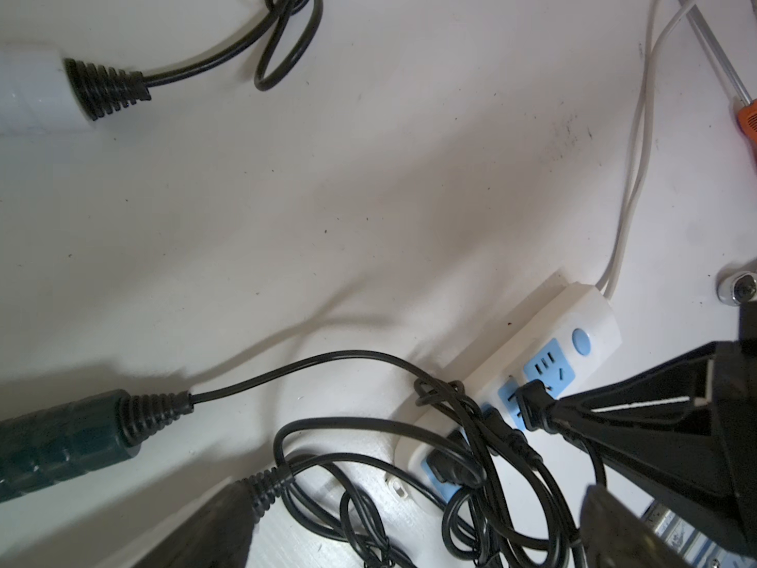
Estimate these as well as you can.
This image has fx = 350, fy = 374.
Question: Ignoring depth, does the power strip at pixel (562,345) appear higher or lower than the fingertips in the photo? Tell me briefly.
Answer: The power strip at pixel (562,345) is higher in the photo.

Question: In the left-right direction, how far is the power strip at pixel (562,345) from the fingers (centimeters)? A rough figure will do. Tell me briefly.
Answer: Estimate: 10 cm right.

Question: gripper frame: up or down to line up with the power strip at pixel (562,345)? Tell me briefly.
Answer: Shift down.

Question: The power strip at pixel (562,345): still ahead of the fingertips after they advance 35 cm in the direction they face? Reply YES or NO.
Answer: NO

